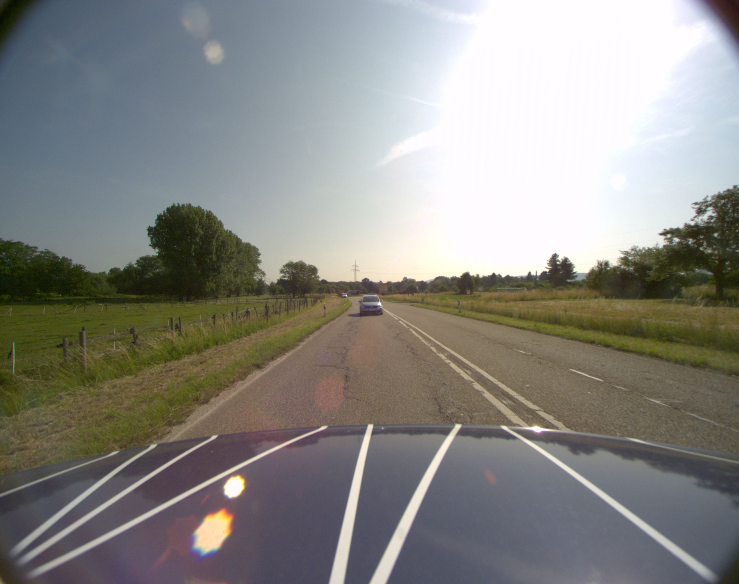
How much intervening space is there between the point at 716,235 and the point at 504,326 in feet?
70.7

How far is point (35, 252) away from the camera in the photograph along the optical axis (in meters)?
68.0

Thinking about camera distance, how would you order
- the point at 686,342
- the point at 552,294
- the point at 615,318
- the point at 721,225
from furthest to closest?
the point at 552,294 → the point at 721,225 → the point at 615,318 → the point at 686,342

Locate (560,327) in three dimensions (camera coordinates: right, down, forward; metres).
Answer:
(8.03, 1.39, 11.02)

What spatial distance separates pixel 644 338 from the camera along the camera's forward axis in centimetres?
785

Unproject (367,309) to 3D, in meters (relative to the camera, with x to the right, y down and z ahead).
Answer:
(-0.30, 1.11, 19.28)

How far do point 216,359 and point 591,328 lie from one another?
1301cm

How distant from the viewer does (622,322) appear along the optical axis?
29.4ft

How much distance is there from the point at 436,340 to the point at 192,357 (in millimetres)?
8767

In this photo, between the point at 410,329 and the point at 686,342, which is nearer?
the point at 686,342

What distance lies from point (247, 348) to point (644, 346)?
38.9 feet

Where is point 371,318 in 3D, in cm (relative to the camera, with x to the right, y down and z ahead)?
(5, 162, 1817)

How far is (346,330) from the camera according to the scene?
40.0 feet

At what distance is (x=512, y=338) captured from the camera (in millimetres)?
9287

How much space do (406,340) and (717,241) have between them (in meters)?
25.8

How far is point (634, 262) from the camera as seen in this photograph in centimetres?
2810

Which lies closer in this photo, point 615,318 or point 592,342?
point 592,342

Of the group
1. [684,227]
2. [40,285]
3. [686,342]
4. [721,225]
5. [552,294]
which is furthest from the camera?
[40,285]

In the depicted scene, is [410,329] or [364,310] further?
[364,310]

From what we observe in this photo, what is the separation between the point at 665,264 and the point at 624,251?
10.0m

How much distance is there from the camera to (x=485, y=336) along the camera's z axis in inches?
391

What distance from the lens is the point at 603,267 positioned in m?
31.6

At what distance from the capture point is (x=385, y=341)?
30.3 feet
